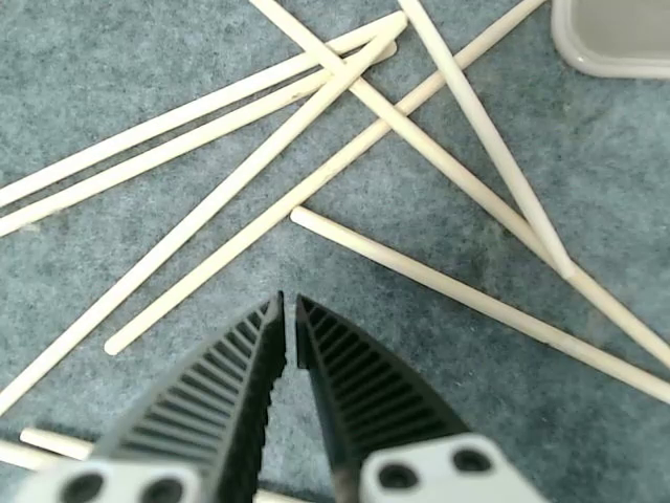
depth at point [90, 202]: 16.7 cm
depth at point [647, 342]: 14.9 cm
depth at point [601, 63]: 15.8 cm
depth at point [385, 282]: 15.8 cm
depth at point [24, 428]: 16.1 cm
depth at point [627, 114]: 15.9 cm
